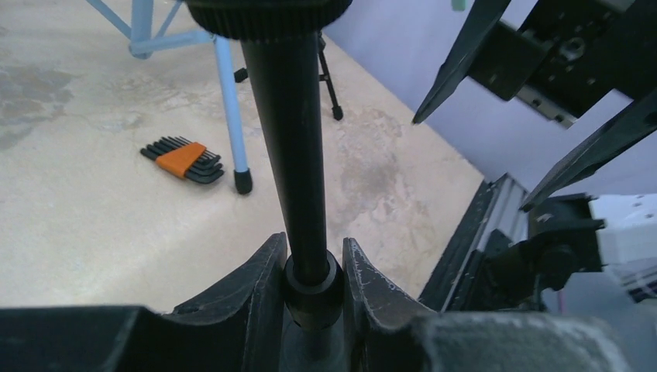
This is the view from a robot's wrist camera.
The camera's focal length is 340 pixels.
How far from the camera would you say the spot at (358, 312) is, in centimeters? 7.2 centimeters
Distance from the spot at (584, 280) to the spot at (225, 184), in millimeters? 609 millimeters
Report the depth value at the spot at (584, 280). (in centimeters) 56.8 centimeters
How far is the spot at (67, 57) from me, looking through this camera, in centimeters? 36.5 centimeters
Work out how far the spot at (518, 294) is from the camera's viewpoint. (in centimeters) 41.9 centimeters
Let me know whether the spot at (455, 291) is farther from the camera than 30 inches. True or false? false
